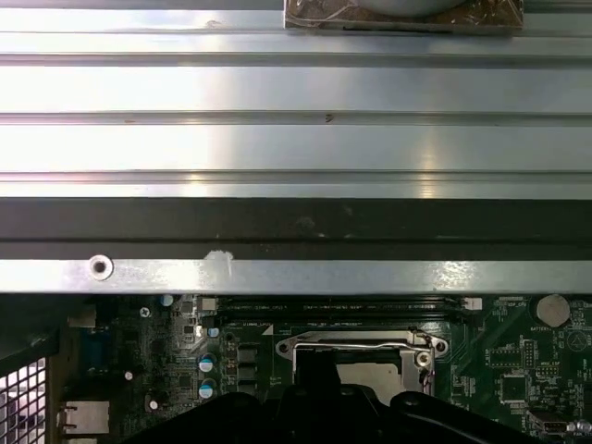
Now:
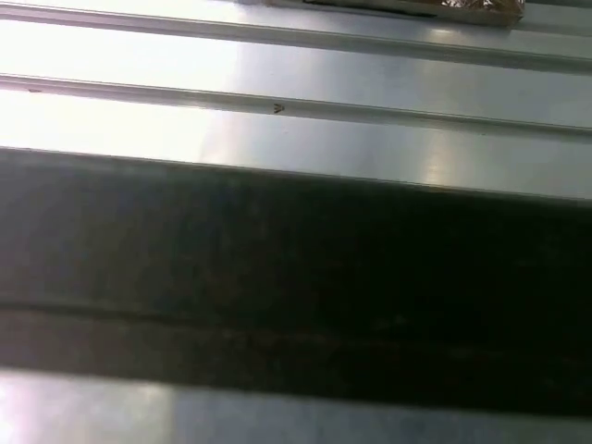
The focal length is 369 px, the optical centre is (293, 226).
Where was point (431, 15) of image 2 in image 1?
[448, 31]
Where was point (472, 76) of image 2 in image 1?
[484, 79]
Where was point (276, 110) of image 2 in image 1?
[327, 120]
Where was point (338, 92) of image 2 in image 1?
[377, 102]
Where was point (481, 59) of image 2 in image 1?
[491, 64]
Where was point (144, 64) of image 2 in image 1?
[218, 92]
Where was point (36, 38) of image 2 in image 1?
[128, 79]
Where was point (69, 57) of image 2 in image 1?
[156, 92]
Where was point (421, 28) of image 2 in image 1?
[440, 42]
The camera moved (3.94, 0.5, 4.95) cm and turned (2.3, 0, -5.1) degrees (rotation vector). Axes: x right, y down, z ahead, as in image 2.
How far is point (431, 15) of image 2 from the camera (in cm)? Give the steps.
Same point in image 1: (448, 31)
Lens distortion: small
With the camera's turn undone = (448, 31) rotated by (-2.3, 0, 5.1) degrees = (461, 64)
Disparity in y = 64 − 15 = 49 px
Pixels from centre = 64 − 226 = -162 px
Depth = (focal length × move down − pixels from centre × move ahead) ÷ disparity = (369 × 0.5 − (-162) × 4.95) ÷ 49 = (184.5 − (-801.9)) ÷ 49 = 986.4 ÷ 49 = 20.1 cm
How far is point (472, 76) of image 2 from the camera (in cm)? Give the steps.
Same point in image 1: (484, 79)
Lens distortion: small
With the camera's turn undone = (484, 79) rotated by (-2.3, 0, 5.1) degrees = (493, 113)
Disparity in y = 113 − 76 = 37 px
Pixels from centre = 113 − 226 = -113 px
Depth = (focal length × move down − pixels from centre × move ahead) ÷ disparity = (369 × 0.5 − (-113) × 4.95) ÷ 37 = (184.5 − (-559.35)) ÷ 37 = 743.85 ÷ 37 = 20.1 cm
